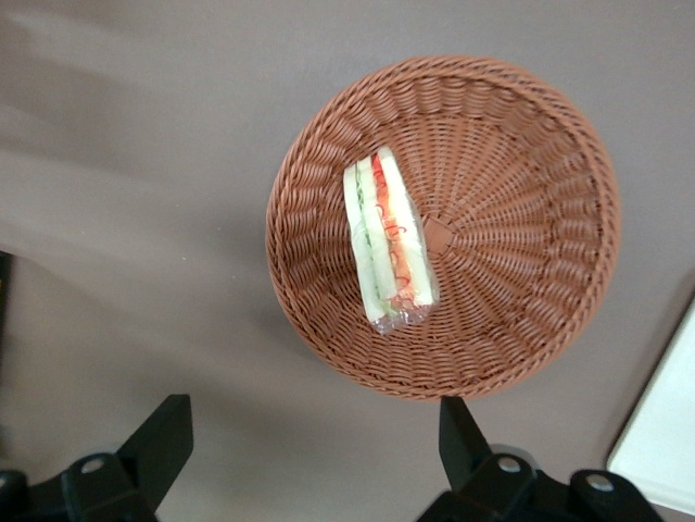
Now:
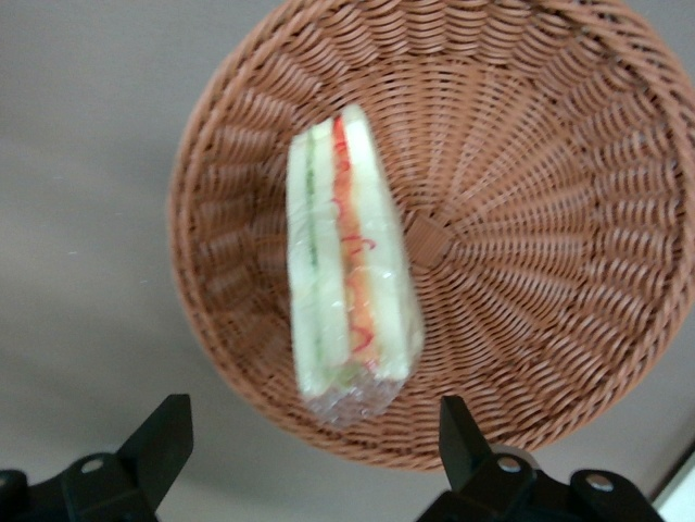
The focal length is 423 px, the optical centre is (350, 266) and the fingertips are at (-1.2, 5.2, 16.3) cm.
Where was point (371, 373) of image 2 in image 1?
[412, 301]
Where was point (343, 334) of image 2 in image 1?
[391, 281]
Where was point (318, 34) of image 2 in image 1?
[363, 105]
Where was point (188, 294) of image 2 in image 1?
[278, 276]
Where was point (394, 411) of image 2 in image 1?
[421, 361]
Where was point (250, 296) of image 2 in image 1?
[315, 280]
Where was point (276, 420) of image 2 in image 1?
[339, 366]
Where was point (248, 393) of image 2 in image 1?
[318, 347]
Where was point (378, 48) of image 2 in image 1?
[398, 111]
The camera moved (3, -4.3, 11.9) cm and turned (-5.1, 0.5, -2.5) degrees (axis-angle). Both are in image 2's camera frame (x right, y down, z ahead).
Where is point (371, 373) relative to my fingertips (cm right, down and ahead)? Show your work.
In image 1: (412, 301)
Lens distortion: small
With the camera's turn undone = (412, 301) rotated by (5.1, -0.5, 2.5) degrees = (407, 266)
Shift in y = 266 - 373 = -107 px
Pixels from centre = 266 - 266 = 0 px
Depth = (focal length × move down - pixels from centre × move ahead) / shift = (423 × (-4.3) - 0 × 11.9) / (-107) = (-1818.9 - 0) / (-107) = -1818.9 / (-107) = 17.0 cm
Right of the camera = (x - centre x) × depth / focal length = (371 - 350) × 17.0 / 423 = 0.8 cm
Down from the camera = (y - centre y) × depth / focal length = (373 - 266) × 17.0 / 423 = 4.3 cm
From the fingertips = (right, down, depth) - fingertips = (0.8, 4.3, 17.0) - (-1.2, 5.2, 16.3) = (2.0, -0.9, 0.7) cm
Would the fingertips close on that exact spot? maybe
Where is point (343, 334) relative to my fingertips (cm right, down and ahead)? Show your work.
In image 1: (391, 281)
Lens distortion: small
With the camera's turn undone = (391, 281) rotated by (5.1, -0.5, 2.5) degrees = (387, 245)
Shift in y = 245 - 334 = -89 px
Pixels from centre = 245 - 266 = -21 px
Depth = (focal length × move down - pixels from centre × move ahead) / shift = (423 × (-4.3) - (-21) × 11.9) / (-89) = (-1818.9 - (-249.9)) / (-89) = -1569 / (-89) = 17.6 cm
Right of the camera = (x - centre x) × depth / focal length = (343 - 350) × 17.6 / 423 = -0.3 cm
Down from the camera = (y - centre y) × depth / focal length = (334 - 266) × 17.6 / 423 = 2.8 cm
From the fingertips = (right, down, depth) - fingertips = (-0.3, 2.8, 17.6) - (-1.2, 5.2, 16.3) = (0.9, -2.4, 1.3) cm
Would the fingertips close on that exact spot? no
